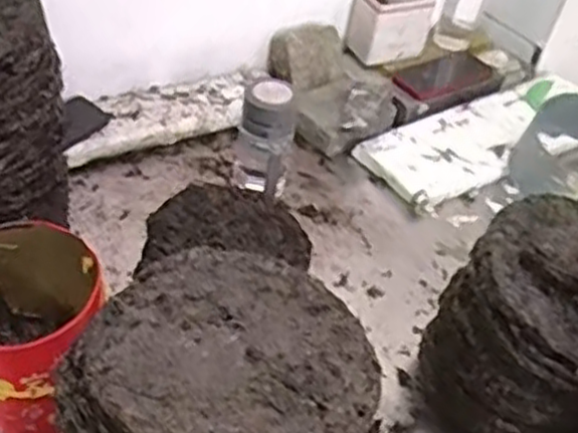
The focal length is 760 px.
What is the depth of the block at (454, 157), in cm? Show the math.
Endpoints: (376, 177), (534, 110)
Real size ≈ 27.1 cm
Size in pixels = √((534 − 376)² + (177 − 110)²) = 172 px
Depth = focal length × real size ÷ size in pixels = 760 × 27.1 ÷ 172 = 119.7 cm
